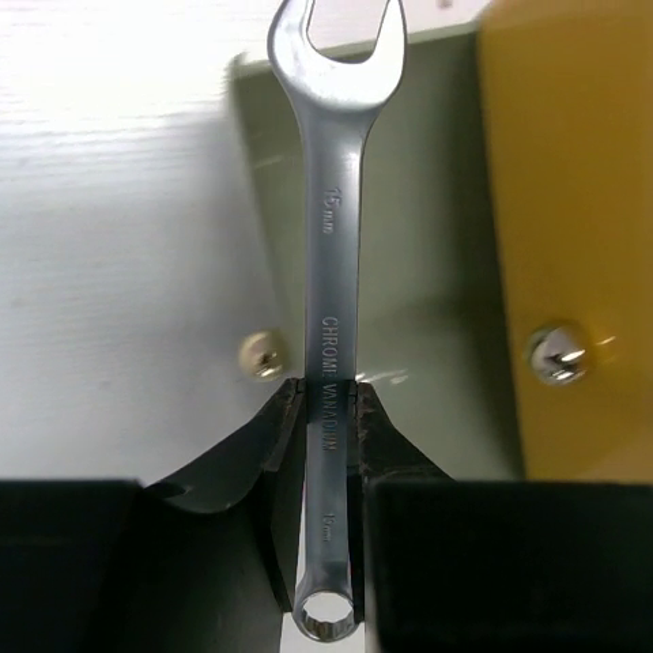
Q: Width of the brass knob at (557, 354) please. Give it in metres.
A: About 0.020 metres
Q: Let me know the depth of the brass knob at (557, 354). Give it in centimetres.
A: About 17.8 centimetres
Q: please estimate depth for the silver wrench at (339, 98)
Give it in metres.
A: About 0.118 metres
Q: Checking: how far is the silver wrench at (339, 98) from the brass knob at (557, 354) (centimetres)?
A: About 11.0 centimetres
